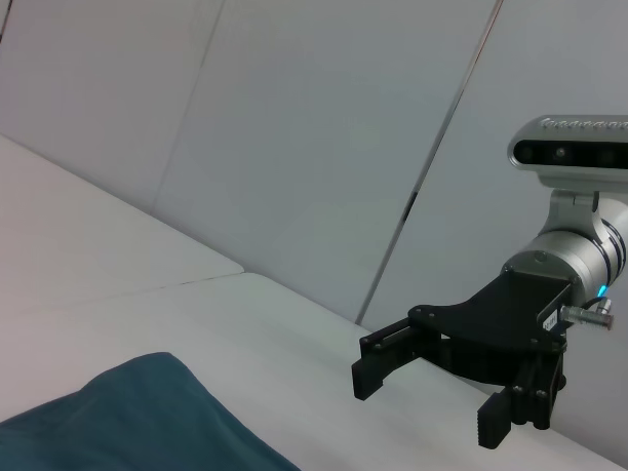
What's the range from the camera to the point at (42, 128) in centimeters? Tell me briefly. The point at (42, 128) sits about 106.4 cm away.
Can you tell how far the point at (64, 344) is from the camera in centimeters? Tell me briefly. That's 51.7 cm.
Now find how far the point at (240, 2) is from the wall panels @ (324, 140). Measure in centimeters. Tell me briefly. The distance is about 23.8 cm.
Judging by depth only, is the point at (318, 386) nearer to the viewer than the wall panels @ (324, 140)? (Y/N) Y
